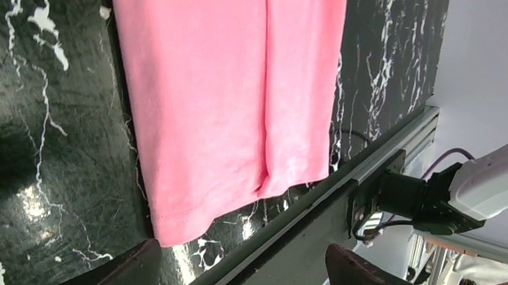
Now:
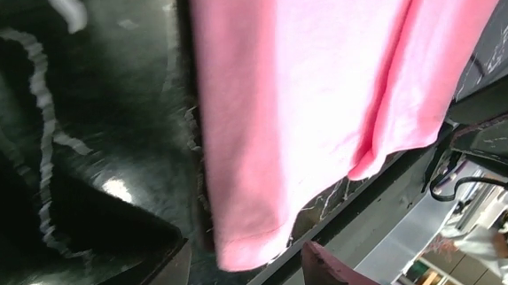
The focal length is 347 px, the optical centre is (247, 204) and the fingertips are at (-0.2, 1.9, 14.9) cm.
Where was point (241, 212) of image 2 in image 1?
[165, 192]
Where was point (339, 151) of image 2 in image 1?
[243, 172]
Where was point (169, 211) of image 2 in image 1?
[117, 190]
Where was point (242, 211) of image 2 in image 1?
[166, 192]
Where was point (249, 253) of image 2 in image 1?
[177, 229]
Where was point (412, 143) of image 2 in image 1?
[308, 178]
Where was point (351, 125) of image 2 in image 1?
[247, 154]
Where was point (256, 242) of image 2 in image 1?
[180, 220]
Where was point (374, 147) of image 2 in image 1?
[269, 170]
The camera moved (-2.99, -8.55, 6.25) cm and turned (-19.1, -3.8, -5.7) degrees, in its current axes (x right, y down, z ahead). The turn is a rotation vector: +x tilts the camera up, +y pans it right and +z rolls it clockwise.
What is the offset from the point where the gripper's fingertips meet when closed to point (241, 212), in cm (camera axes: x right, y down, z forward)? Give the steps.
Same point in image 1: (165, 192)
Lens distortion: small
Corrected for the turn = (165, 192) rotated by (19.1, 3.8, 5.7) degrees = (192, 64)
Disparity in y = 64 - 212 = -148 px
Pixels from centre = 64 - 204 = -140 px
Depth = (focal length · move down - pixels from centre · move ahead) / disparity = (347 · (-8.55) - (-140) · 6.25) / (-148) = (-2966.85 - (-875)) / (-148) = -2091.85 / (-148) = 14.1 cm
Right of the camera = (x - centre x) · depth / focal length = (241 - 247) · 14.1 / 347 = -0.2 cm
Down from the camera = (y - centre y) · depth / focal length = (212 - 204) · 14.1 / 347 = 0.3 cm
Offset = (right, down, depth) - fingertips = (-0.2, 0.3, 14.1) - (-0.2, 1.9, 14.9) = (0.0, -1.6, -0.8) cm
Would the fingertips close on that exact spot? maybe
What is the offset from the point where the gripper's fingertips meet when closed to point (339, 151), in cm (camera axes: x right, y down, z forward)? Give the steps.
Same point in image 1: (243, 172)
Lens distortion: small
Corrected for the turn = (243, 172) rotated by (19.1, 3.8, 5.7) degrees = (277, 48)
Disparity in y = 48 - 151 = -103 px
Pixels from centre = 48 - 204 = -156 px
Depth = (focal length · move down - pixels from centre · move ahead) / disparity = (347 · (-8.55) - (-156) · 6.25) / (-103) = (-2966.85 - (-975)) / (-103) = -1991.85 / (-103) = 19.3 cm
Right of the camera = (x - centre x) · depth / focal length = (339 - 247) · 19.3 / 347 = 5.1 cm
Down from the camera = (y - centre y) · depth / focal length = (151 - 204) · 19.3 / 347 = -2.9 cm
Offset = (right, down, depth) - fingertips = (5.1, -2.9, 19.3) - (-0.2, 1.9, 14.9) = (5.3, -4.8, 4.4) cm
Would the fingertips close on that exact spot? no
